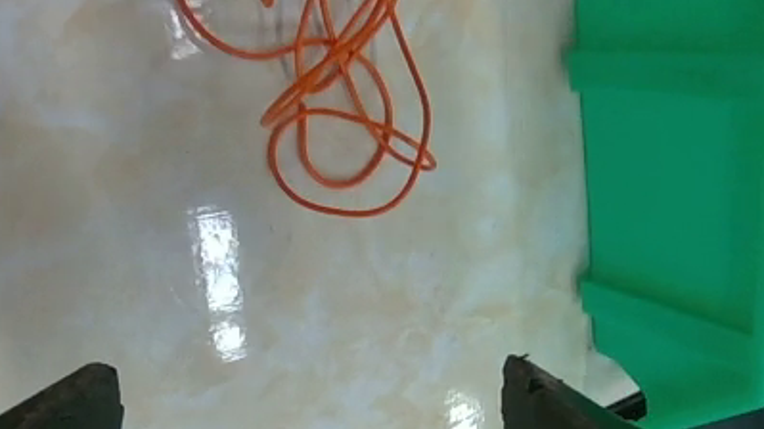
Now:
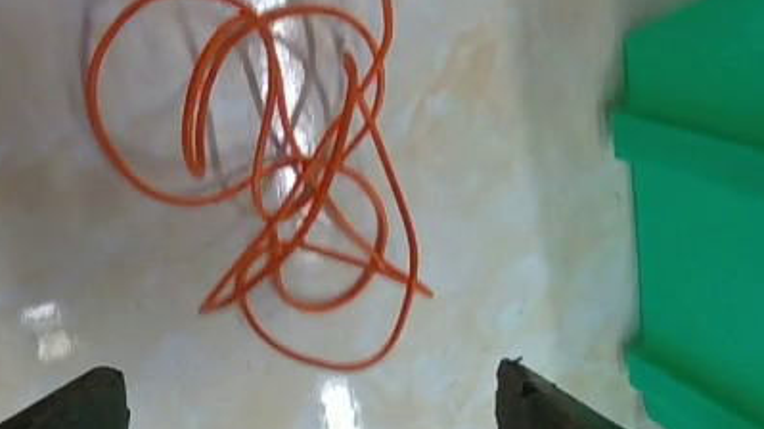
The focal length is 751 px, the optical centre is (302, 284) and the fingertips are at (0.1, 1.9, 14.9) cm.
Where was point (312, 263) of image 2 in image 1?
[333, 139]
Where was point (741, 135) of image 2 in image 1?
[673, 46]
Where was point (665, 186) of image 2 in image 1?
[609, 109]
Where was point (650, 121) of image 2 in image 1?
[598, 52]
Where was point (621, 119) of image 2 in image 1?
[574, 56]
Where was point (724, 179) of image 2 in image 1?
[660, 87]
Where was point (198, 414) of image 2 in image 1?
[225, 271]
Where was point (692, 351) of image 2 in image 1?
[635, 265]
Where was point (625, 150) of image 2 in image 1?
[577, 81]
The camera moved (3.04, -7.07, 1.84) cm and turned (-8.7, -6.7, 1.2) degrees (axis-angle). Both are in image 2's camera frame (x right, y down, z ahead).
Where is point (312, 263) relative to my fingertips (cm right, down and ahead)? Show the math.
Same point in image 1: (333, 139)
Lens distortion: small
Without the rotation = (333, 139) rotated by (8.7, 6.7, -1.2) degrees = (421, 12)
Shift in y = 12 - 263 = -251 px
Pixels from centre = 12 - 284 = -272 px
Depth = (focal length × move down - pixels from centre × move ahead) / shift = (751 × (-7.07) - (-272) × 1.84) / (-251) = (-5309.57 - (-500.48)) / (-251) = -4809.09 / (-251) = 19.2 cm
Right of the camera = (x - centre x) × depth / focal length = (312 - 302) × 19.2 / 751 = 0.3 cm
Down from the camera = (y - centre y) × depth / focal length = (263 - 284) × 19.2 / 751 = -0.5 cm
Offset = (right, down, depth) - fingertips = (0.3, -0.5, 19.2) - (0.1, 1.9, 14.9) = (0.2, -2.4, 4.3) cm
Between the fingers? no
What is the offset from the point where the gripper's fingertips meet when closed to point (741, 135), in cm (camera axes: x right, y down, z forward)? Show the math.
Same point in image 1: (673, 46)
Lens distortion: small
Without the rotation = (673, 46) rotated by (8.7, 6.7, -1.2) degrees = (813, -120)
Shift in y = -120 - 135 = -255 px
Pixels from centre = -120 - 284 = -404 px
Depth = (focal length × move down - pixels from centre × move ahead) / shift = (751 × (-7.07) - (-404) × 1.84) / (-255) = (-5309.57 - (-743.36)) / (-255) = -4566.21 / (-255) = 17.9 cm
Right of the camera = (x - centre x) × depth / focal length = (741 - 302) × 17.9 / 751 = 10.5 cm
Down from the camera = (y - centre y) × depth / focal length = (135 - 284) × 17.9 / 751 = -3.6 cm
Offset = (right, down, depth) - fingertips = (10.5, -3.6, 17.9) - (0.1, 1.9, 14.9) = (10.4, -5.5, 3.0) cm
Between the fingers? no
